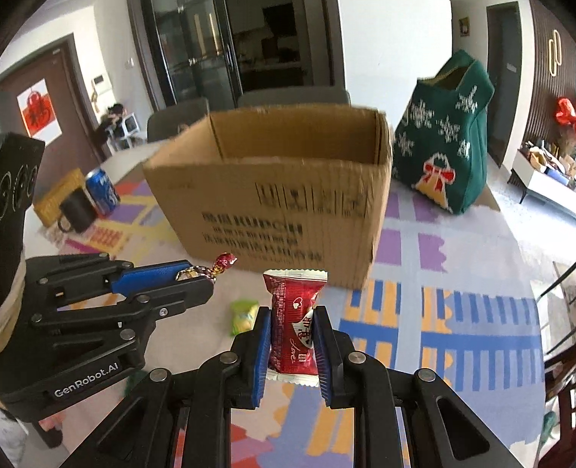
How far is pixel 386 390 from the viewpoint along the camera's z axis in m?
0.053

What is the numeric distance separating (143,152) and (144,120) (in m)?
1.313

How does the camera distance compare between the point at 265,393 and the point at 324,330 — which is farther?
the point at 265,393

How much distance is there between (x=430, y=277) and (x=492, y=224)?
17.8cm

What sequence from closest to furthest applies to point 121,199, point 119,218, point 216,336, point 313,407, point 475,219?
point 313,407 < point 216,336 < point 475,219 < point 119,218 < point 121,199

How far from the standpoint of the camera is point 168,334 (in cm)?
21.9

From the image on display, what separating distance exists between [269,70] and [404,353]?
3478 millimetres

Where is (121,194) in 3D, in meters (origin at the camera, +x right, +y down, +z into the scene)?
(-0.434, -0.111, 0.497)

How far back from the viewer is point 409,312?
20.4 cm

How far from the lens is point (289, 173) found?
14.9 cm

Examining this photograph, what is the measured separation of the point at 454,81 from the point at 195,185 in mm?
351

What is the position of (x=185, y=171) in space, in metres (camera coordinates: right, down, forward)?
(-0.084, -0.053, 0.176)

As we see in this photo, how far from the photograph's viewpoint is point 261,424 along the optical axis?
0.148m

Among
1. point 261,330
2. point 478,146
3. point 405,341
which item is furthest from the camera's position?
point 478,146

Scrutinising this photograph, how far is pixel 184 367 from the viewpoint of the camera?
19.1 cm

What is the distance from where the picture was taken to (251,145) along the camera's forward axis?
0.299 metres

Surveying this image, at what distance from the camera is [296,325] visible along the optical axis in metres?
0.100

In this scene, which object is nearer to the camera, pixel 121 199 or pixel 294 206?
pixel 294 206

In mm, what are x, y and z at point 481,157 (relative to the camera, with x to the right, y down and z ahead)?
(279, -119, 241)

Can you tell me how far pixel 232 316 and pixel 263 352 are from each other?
164 mm

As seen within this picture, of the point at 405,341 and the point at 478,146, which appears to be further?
the point at 478,146

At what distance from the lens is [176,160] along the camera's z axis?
0.240 metres

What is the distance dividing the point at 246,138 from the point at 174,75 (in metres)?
1.786
